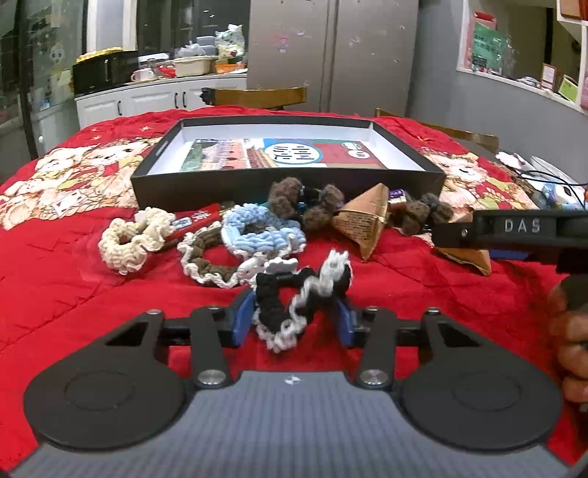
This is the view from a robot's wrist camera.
Between the spot at <83, 380> and the spot at <183, 333>, the more distant from the lens is the spot at <183, 333>.
From the viewpoint of this photo, the spot at <477, 68> is 873 millimetres away.
By my estimate, the spot at <262, 81> is 1288 millimetres from the camera.
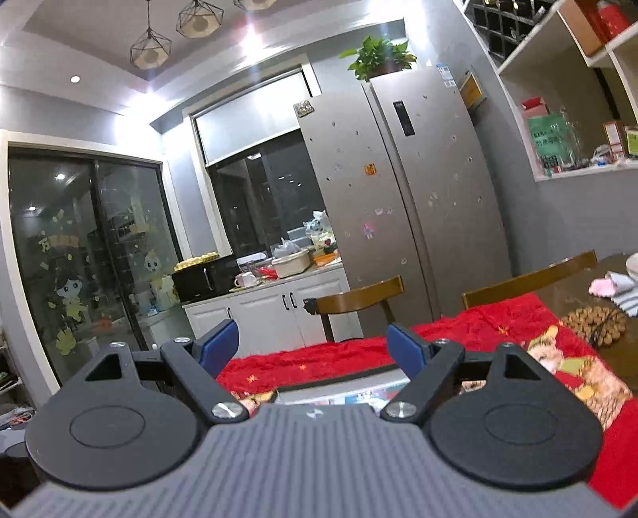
Between the spot at <524, 255> and the spot at <151, 117>, the more distant from the lens is the spot at <151, 117>.
From the viewpoint of this photo, the spot at <143, 155> is 2198 millimetres away.
By my estimate, the spot at <77, 231> is 1490 millimetres from the camera.
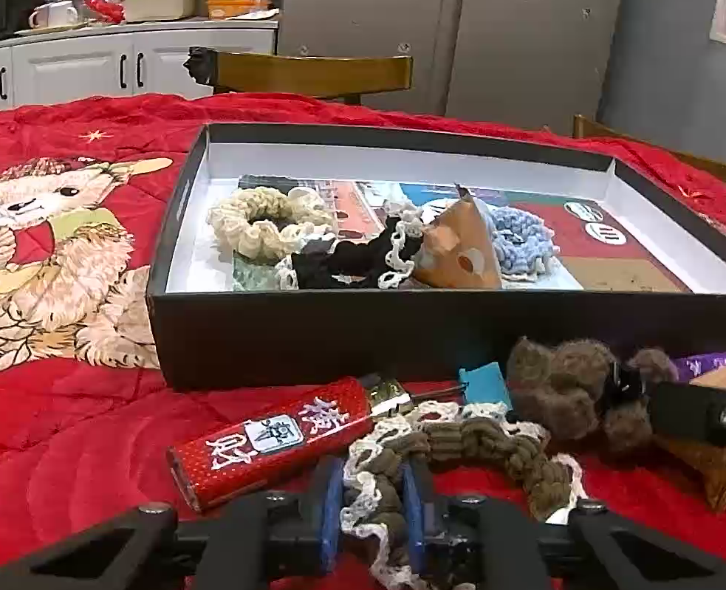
Between the spot at <714, 40> and the spot at <99, 275>, the more distant from the lens is the spot at <714, 40>.
From the viewpoint of this photo, the spot at <20, 156> is 404 millimetres away.
By my estimate, the spot at <552, 251> is 304 millimetres from the camera.
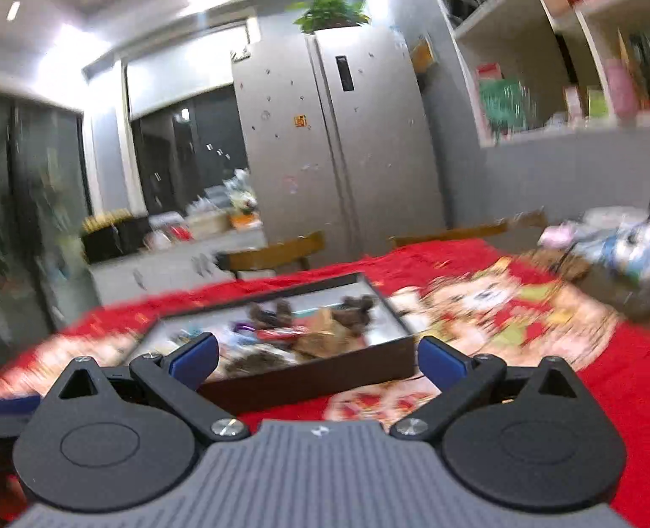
Between the spot at <336, 236> and the spot at <462, 95>, the more distant from the lens is the spot at <336, 236>.
From the viewpoint of this photo, the spot at <499, 329> is 289 millimetres away.
By my estimate, the spot at <479, 56> is 1044 millimetres from the camera.
